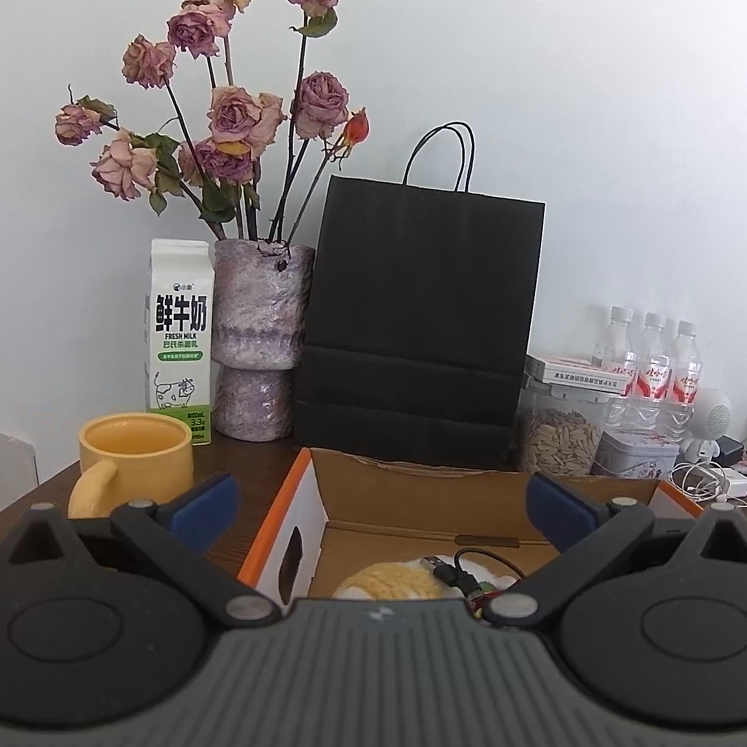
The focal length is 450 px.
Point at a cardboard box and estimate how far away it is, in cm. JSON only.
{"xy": [428, 495], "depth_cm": 35.9}
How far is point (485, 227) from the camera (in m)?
0.48
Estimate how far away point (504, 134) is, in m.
0.56
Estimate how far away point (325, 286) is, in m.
0.50
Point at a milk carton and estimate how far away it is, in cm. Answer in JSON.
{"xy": [180, 340], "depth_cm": 45.7}
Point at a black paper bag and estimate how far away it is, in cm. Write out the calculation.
Pixel: (419, 335)
Opposite edges: (307, 309), (528, 339)
Size in the image = √((528 − 307)² + (339 − 309)²) = 223 px
Physical size ≈ 25.3 cm
Depth = focal length × physical size ÷ size in the image = 450 × 25.3 ÷ 223 = 51.1 cm
